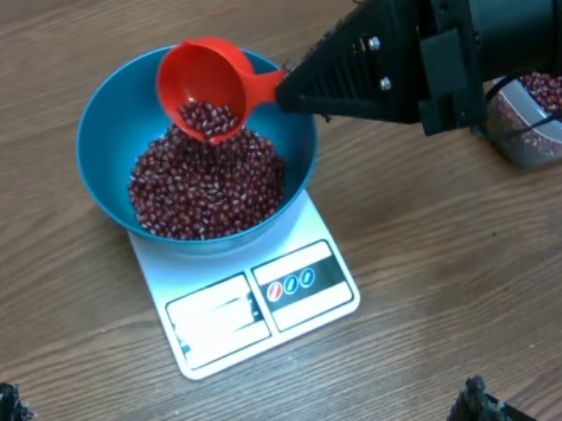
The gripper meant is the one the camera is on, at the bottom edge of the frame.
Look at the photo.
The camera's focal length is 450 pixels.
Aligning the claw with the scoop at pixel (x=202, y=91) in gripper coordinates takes 2.7 cm left and 3.7 cm up.
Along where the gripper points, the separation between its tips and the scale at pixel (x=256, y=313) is 22.5 cm.
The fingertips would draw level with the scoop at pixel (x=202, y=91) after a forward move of 23.9 cm.
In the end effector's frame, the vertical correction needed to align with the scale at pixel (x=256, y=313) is 12.6 cm down.
